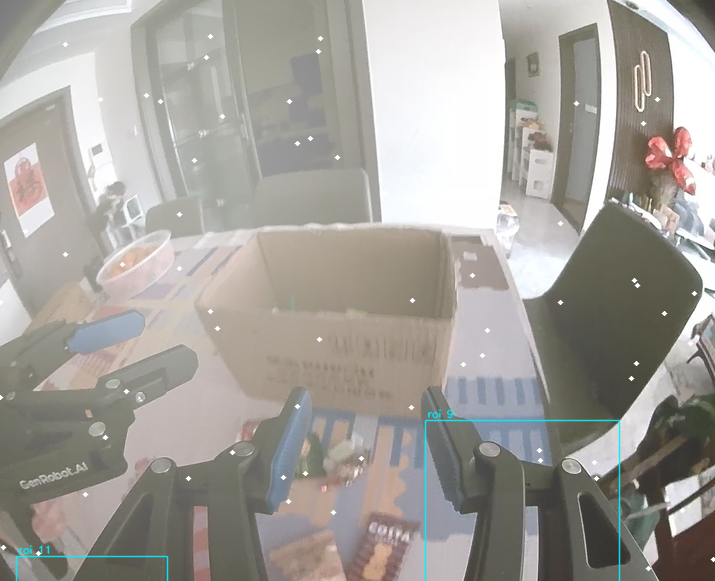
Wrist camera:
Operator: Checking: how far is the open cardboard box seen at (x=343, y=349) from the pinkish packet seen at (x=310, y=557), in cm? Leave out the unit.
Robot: 18.3
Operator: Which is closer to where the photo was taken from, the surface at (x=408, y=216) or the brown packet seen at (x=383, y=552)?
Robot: brown packet seen at (x=383, y=552)
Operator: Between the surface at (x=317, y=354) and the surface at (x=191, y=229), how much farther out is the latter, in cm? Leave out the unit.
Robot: 62.4
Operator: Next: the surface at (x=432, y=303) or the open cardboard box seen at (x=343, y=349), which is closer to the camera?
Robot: open cardboard box seen at (x=343, y=349)
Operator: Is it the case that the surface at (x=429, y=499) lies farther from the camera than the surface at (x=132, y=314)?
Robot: Yes
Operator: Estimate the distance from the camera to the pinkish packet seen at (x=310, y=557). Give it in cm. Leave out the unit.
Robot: 16.0
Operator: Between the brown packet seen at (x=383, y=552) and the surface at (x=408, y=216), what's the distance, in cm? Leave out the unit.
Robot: 141.2
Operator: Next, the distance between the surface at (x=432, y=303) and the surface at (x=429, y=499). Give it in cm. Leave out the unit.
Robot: 22.8
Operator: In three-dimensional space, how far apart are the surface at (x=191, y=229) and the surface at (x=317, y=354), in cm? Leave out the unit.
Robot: 86.0
